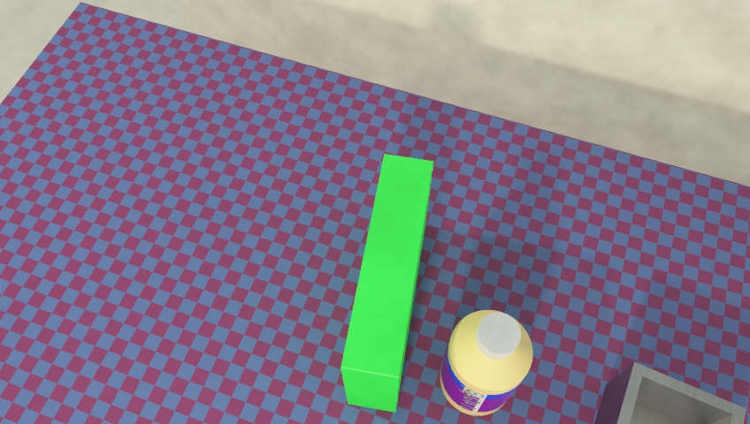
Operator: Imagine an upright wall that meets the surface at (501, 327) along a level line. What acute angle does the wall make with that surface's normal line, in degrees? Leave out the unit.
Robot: 0
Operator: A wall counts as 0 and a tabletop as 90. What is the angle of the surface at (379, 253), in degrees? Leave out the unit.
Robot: 90
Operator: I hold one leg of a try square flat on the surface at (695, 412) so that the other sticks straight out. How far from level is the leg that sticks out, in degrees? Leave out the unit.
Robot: 0
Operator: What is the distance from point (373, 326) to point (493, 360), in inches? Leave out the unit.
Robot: 3.5
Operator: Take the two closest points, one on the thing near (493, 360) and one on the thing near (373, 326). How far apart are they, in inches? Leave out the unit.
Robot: 1.3
